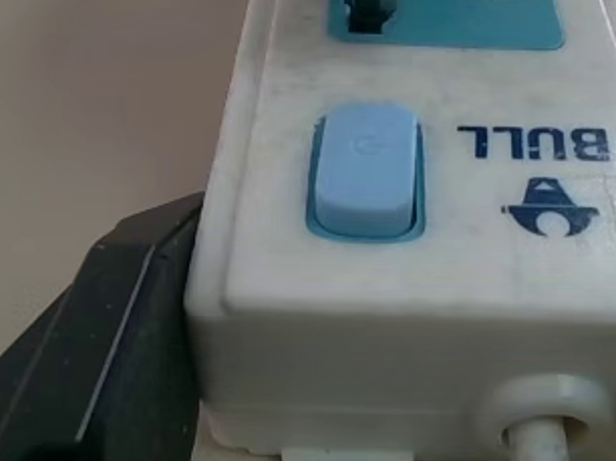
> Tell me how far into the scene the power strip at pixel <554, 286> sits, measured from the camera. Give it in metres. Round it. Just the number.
0.08
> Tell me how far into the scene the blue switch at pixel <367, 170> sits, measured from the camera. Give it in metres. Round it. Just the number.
0.09
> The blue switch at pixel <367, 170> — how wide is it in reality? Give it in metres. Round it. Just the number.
0.01
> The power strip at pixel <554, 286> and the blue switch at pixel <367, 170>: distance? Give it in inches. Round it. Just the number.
1
